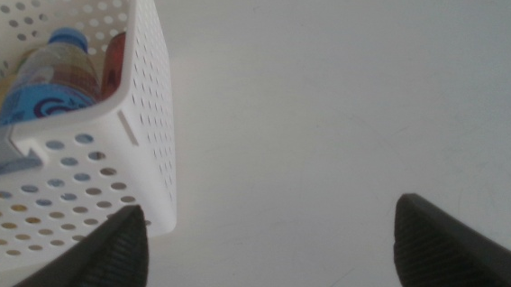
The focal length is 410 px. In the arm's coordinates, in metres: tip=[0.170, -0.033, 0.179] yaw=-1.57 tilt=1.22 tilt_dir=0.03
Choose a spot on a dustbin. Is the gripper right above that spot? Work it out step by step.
Dustbin: at (149, 124)
Going straight down, the gripper lands: below the image
Error right in the image ≈ -0.082 m
Error up in the image ≈ 0.126 m
Image right, in the arm's axes = (cos(yaw), sin(yaw)) = (cos(-1.57), sin(-1.57)) = (0.001, -1.000)
Image up, in the arm's axes = (-sin(yaw), cos(yaw)) = (1.000, 0.001)
Move = error right · image right + error up · image up = -0.082 · (0.001, -1.000) + 0.126 · (1.000, 0.001) = (0.126, 0.082) m
Target = tip + move = (0.170, -0.033) + (0.126, 0.082) = (0.296, 0.049) m
Length of the move = √(0.126² + 0.082²) = 0.150 m
Lined up (within 0.02 m)? 0.150 ≥ 0.02, so no
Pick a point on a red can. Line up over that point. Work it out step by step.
Red can: at (114, 61)
Going straight down, the gripper lands: below the image
Error right in the image ≈ -0.148 m
Error up in the image ≈ 0.255 m
Image right, in the arm's axes = (cos(yaw), sin(yaw)) = (cos(-1.57), sin(-1.57)) = (0.001, -1.000)
Image up, in the arm's axes = (-sin(yaw), cos(yaw)) = (1.000, 0.001)
Move = error right · image right + error up · image up = -0.148 · (0.001, -1.000) + 0.255 · (1.000, 0.001) = (0.255, 0.148) m
Target = tip + move = (0.170, -0.033) + (0.255, 0.148) = (0.425, 0.115) m
Length of the move = √(0.255² + 0.148²) = 0.295 m
Lined up already (within 0.02 m)? 0.295 ≥ 0.02, so no
